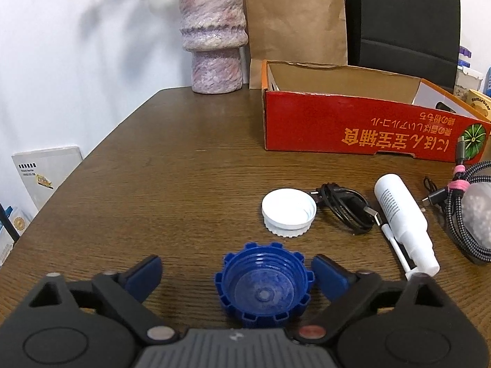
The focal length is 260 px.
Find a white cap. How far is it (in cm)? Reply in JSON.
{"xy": [289, 212], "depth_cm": 18.5}
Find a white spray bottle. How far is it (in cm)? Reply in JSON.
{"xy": [403, 221], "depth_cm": 15.9}
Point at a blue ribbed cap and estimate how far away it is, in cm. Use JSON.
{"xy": [263, 290], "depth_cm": 14.4}
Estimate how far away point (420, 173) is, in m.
0.25
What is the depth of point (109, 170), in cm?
28.5
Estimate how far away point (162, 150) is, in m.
0.31
